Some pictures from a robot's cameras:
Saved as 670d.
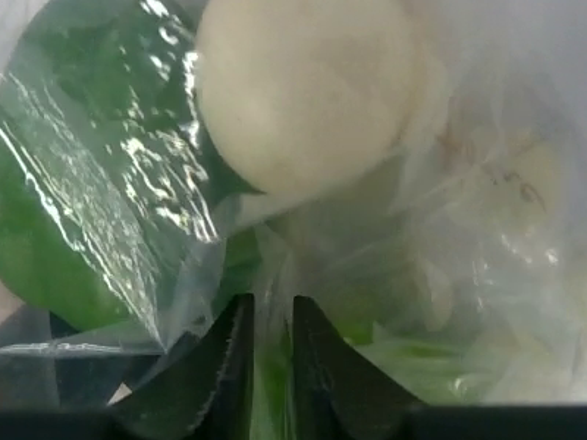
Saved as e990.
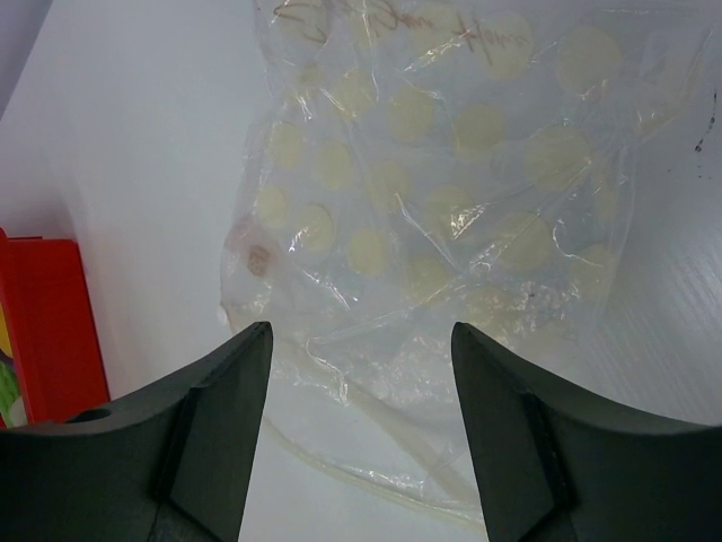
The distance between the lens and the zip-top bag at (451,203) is 23.8 centimeters.
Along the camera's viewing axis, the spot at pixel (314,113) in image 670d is 11.0 centimeters out.
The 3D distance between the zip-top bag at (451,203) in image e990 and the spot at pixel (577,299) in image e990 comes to 7.9 centimeters.
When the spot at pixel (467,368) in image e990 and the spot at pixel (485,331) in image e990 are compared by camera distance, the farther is the spot at pixel (485,331) in image e990.
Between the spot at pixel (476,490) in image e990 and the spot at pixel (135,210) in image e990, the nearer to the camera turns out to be the spot at pixel (476,490) in image e990.
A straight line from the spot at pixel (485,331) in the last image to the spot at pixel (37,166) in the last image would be 52.7 centimeters long.
